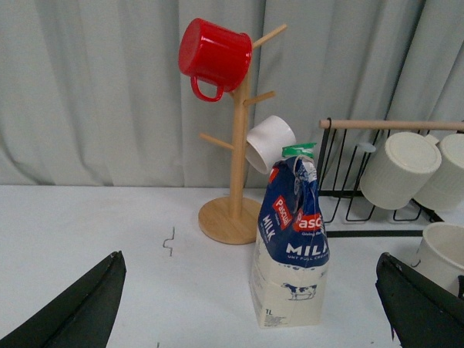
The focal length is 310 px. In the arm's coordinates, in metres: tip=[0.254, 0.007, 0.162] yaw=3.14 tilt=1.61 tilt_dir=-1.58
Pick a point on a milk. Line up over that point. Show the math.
Milk: at (291, 245)
Spot straight below the gripper: below the image
Error right in the image: about 0.066 m
Error up in the image: about 0.150 m
Image right, in the arm's axes = (cos(yaw), sin(yaw)) = (cos(3.14), sin(3.14)) = (-1.000, 0.002)
Image up, in the arm's axes = (-sin(yaw), cos(yaw)) = (-0.002, -1.000)
Move = error right * image right + error up * image up = 0.066 * (-1.000, 0.002) + 0.150 * (-0.002, -1.000) = (-0.066, -0.150) m
Target = tip + move = (0.254, 0.007) + (-0.066, -0.150) = (0.188, -0.143) m
Length of the move = sqrt((-0.066)^2 + (-0.150)^2) = 0.164 m
Lined up before the move (within 0.02 m)? 0.164 >= 0.02, so no
